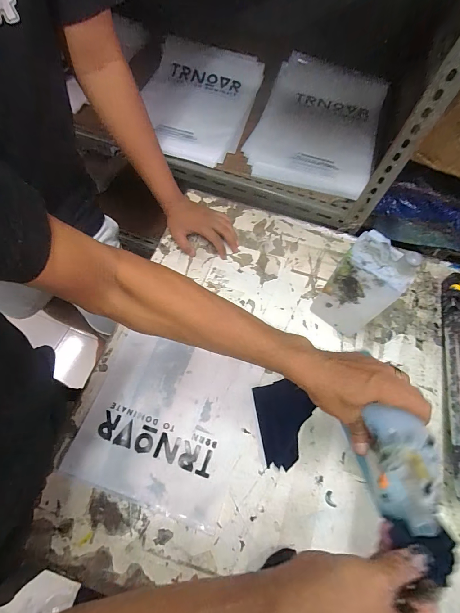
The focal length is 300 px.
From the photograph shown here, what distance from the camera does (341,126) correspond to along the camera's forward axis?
74.0 cm

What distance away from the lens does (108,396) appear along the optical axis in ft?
1.673

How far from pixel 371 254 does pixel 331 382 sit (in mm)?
207

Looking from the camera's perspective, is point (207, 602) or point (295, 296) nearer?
point (207, 602)

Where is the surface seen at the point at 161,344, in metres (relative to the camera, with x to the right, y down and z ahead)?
(-0.123, 0.069, 0.548)

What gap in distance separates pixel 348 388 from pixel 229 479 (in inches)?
10.54

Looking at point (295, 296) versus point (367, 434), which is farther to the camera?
point (295, 296)

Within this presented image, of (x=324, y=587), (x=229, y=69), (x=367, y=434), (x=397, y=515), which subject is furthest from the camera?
(x=229, y=69)

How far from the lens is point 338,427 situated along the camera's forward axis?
1.652 ft

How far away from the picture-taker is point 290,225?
0.674m

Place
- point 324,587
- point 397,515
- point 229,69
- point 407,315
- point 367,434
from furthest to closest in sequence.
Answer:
point 229,69
point 407,315
point 367,434
point 397,515
point 324,587

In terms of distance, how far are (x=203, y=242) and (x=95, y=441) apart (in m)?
0.417

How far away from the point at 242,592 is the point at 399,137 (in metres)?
0.616

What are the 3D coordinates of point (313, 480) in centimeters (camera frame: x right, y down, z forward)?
(13.0, 27.0, 47.4)

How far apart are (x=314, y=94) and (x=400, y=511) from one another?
2.913ft

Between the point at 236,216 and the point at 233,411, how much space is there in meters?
0.415

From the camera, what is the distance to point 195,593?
0.856ft

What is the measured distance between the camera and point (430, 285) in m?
0.621

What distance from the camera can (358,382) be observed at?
31.4 centimetres

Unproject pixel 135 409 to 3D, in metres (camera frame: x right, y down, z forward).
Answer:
(-0.156, 0.171, 0.504)

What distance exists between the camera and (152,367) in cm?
53.6

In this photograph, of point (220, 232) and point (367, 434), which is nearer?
point (367, 434)

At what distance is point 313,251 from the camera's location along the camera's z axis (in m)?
0.649
